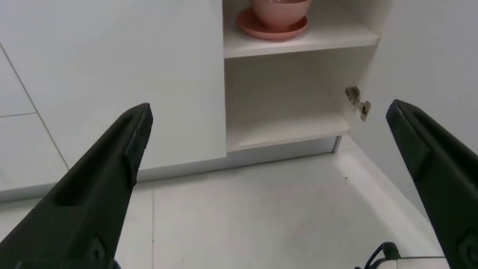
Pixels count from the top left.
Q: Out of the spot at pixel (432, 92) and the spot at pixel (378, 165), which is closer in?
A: spot at pixel (432, 92)
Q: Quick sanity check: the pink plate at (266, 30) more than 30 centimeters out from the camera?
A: yes
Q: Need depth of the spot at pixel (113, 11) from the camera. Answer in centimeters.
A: 52.9
